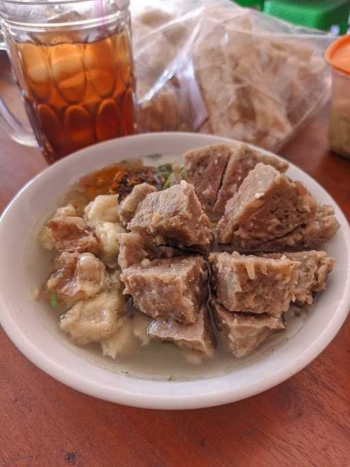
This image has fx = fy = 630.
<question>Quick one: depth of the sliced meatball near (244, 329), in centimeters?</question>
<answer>31.6 centimeters</answer>
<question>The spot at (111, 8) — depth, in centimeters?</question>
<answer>40.8 centimeters</answer>
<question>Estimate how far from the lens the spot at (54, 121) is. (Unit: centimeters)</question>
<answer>44.0 centimeters</answer>
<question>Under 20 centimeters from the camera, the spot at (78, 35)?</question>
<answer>No</answer>
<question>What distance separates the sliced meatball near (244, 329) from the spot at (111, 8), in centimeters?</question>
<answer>22.8 centimeters</answer>
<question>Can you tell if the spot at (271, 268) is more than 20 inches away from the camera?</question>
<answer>No</answer>
